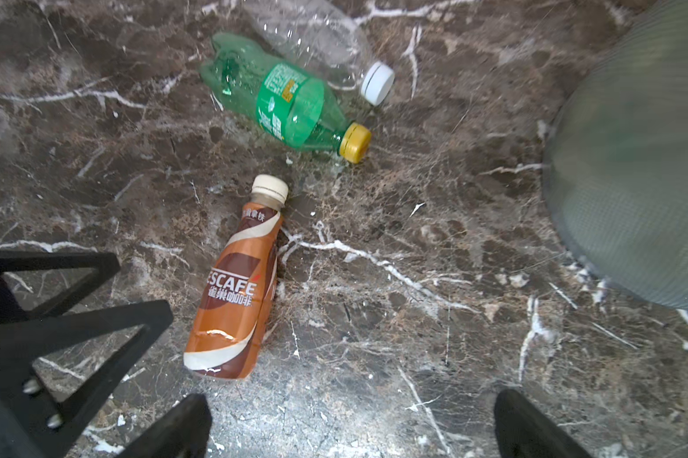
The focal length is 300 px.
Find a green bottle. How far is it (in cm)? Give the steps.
Location: (256, 83)
Endpoints: (212, 60), (367, 148)
Size in the image = sqrt((367 - 212)^2 + (148 - 60)^2) = 178 px
Physical size: about 15.4 cm
Distance = focal length * physical size / size in the image = 300 * 15.4 / 178 = 26.0 cm
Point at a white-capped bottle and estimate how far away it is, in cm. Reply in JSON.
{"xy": [297, 21], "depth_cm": 27.1}
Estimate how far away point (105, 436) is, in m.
0.297
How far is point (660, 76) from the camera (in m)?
0.174
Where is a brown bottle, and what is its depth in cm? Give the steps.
Location: (227, 334)
Endpoints: (213, 267), (275, 287)
Size in the image = sqrt((275 - 213)^2 + (287 - 267)^2) = 65 px
Physical size: about 5.3 cm
Distance = focal length * physical size / size in the image = 300 * 5.3 / 65 = 24.5 cm
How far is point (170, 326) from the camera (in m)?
0.300
